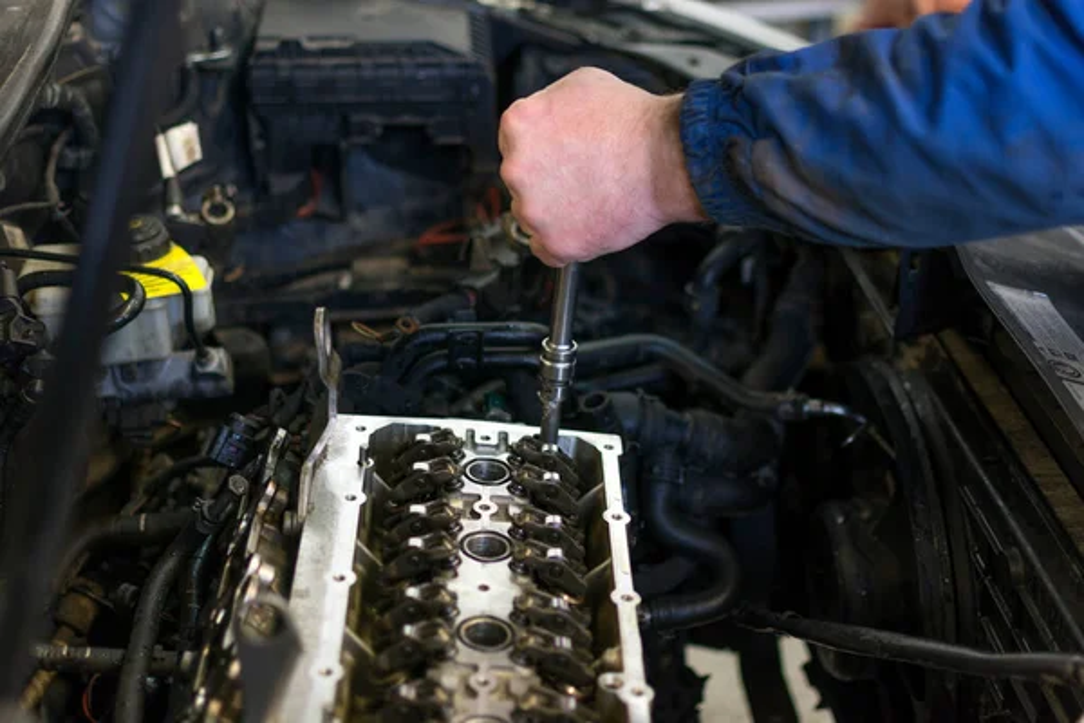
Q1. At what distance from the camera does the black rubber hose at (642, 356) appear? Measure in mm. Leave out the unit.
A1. 1153

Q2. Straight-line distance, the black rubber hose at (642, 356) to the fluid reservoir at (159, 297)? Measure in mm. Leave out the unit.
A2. 344

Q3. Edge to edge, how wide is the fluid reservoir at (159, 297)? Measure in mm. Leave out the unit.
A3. 114

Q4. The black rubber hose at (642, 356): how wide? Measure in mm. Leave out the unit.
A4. 20

